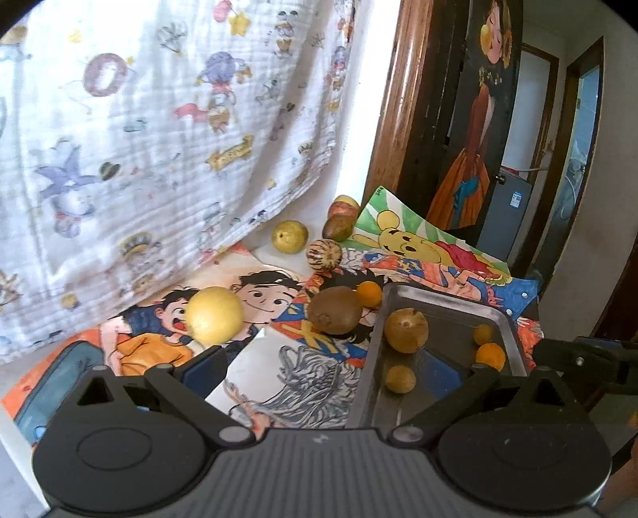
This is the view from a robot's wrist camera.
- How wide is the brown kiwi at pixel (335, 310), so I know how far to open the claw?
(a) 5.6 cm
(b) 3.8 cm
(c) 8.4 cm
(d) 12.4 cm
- (a) 5.6 cm
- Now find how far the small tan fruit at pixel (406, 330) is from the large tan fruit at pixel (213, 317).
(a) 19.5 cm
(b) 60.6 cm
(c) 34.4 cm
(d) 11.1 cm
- (a) 19.5 cm
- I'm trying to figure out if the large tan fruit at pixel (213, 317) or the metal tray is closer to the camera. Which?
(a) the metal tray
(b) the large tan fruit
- (a) the metal tray
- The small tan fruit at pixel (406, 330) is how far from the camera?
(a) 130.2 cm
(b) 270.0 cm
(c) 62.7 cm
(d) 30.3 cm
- (d) 30.3 cm
